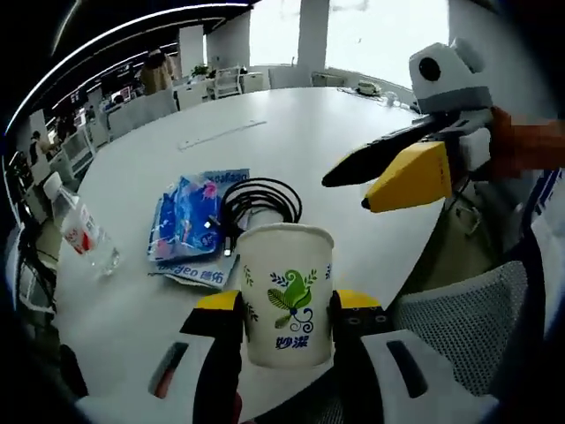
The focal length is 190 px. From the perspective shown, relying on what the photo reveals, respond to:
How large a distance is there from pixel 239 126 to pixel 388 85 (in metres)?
2.291

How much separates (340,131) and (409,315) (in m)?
0.528

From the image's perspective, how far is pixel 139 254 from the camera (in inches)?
8.40

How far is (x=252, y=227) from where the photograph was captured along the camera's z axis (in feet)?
0.847

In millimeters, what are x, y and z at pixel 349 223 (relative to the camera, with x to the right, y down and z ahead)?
(91, 18, 269)

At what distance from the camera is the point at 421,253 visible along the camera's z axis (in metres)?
0.229

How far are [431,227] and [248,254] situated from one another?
1.057ft

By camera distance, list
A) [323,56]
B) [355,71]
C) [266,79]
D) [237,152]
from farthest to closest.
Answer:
[266,79] → [323,56] → [355,71] → [237,152]

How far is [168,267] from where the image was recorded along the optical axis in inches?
7.31

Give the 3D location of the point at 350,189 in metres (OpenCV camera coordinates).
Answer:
(0.112, -0.039, 0.325)

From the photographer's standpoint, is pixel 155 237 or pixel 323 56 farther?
pixel 323 56

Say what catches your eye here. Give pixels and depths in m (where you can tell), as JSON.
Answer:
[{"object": "grey mesh chair", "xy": [450, 327]}, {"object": "white round table", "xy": [353, 115], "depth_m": 0.688}, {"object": "thin white strip", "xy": [221, 135], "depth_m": 0.493}, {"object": "white paper cup", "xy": [288, 295], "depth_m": 0.089}, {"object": "water bottle", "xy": [84, 238]}, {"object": "black cable coil", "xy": [261, 199]}]

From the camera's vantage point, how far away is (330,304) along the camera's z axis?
99mm

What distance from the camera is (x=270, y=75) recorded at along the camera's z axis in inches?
49.85

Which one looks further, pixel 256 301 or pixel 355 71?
pixel 355 71

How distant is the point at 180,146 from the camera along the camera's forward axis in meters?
0.459

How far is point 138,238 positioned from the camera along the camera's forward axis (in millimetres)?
234

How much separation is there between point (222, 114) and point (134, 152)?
384mm
